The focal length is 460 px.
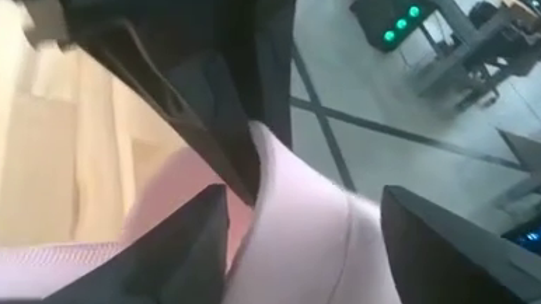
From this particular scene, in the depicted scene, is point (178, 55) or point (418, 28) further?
point (418, 28)

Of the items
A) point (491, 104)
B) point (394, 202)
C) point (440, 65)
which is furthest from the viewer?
point (491, 104)

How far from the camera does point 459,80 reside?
363.5 cm

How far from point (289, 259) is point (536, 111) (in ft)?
15.048

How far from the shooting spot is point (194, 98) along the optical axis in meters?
0.113

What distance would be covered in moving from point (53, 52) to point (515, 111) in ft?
14.483

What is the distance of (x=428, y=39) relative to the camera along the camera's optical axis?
12.343 feet

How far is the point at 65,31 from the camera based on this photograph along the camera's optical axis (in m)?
0.100

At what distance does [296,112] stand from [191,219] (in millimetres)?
2246

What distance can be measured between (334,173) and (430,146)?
1134 mm

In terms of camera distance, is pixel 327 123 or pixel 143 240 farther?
pixel 327 123

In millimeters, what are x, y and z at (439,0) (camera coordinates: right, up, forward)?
(1230, 1106, 3335)

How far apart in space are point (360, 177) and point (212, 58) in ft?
7.403

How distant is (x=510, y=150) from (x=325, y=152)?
2386mm

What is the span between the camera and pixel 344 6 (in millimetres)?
3673

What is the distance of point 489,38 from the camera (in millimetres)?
3294

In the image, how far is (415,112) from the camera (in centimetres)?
323.6

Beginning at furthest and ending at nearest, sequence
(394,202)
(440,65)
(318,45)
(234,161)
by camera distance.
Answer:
(440,65), (318,45), (234,161), (394,202)

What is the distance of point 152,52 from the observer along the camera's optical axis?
105 millimetres

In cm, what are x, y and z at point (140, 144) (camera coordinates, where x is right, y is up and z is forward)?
(-11.0, 0.6, 38.3)

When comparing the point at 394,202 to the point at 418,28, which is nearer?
the point at 394,202

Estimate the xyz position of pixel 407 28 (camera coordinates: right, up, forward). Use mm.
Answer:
(1040, 942, 3491)

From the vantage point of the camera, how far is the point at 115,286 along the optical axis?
0.060 m
